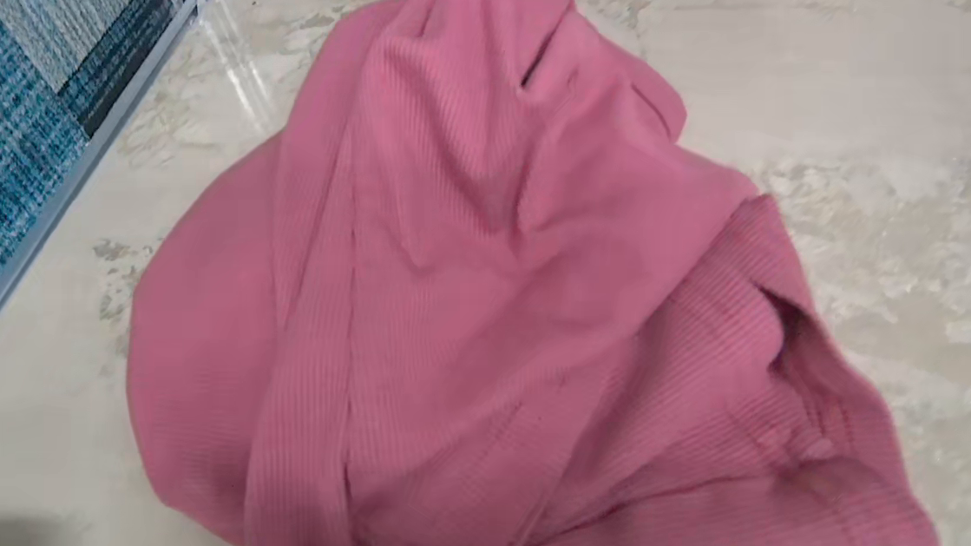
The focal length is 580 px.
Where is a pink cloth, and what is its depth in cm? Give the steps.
Position in the image: (486, 363)
Opposite edges: (173, 506), (776, 207)
Span in the image = sqrt((776 - 173)^2 + (506 - 207)^2) = 673 px
Actual span ≈ 18.9 cm
Distance from the camera = focal length * actual span / span in the image = 580 * 18.9 / 673 = 16.3 cm
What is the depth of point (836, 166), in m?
0.21
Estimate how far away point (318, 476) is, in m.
0.14
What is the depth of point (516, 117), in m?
0.16
